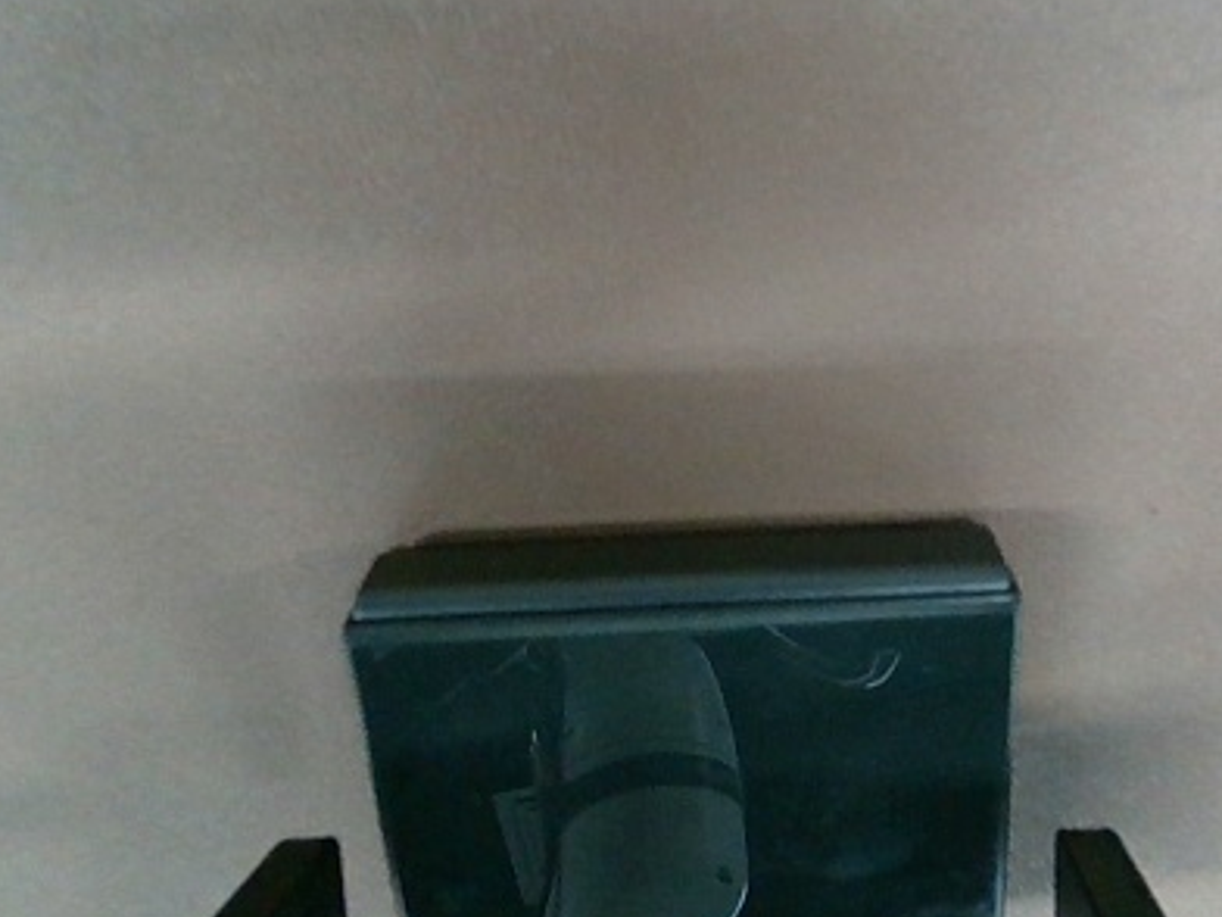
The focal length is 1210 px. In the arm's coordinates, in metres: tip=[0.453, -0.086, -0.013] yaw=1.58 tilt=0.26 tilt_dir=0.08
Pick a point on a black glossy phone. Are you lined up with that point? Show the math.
Black glossy phone: at (684, 834)
Going straight down, the gripper lands at: (700, 855)
Error right in the picture: about -0.001 m
Error up in the picture: about 0.022 m
Picture right, in the arm's axes = (cos(yaw), sin(yaw)) = (cos(1.58), sin(1.58)) = (-0.009, 1.000)
Picture up, in the arm's axes = (-sin(yaw), cos(yaw)) = (-1.000, -0.009)
Move = error right * picture right + error up * picture up = -0.001 * (-0.009, 1.000) + 0.022 * (-1.000, -0.009) = (-0.022, -0.001) m
New position = tip + move = (0.453, -0.086) + (-0.022, -0.001) = (0.431, -0.087) m
Distance to move = sqrt((-0.022)^2 + (-0.001)^2) = 0.022 m
Lined up (within 0.02 m)? 0.022 >= 0.02, so no
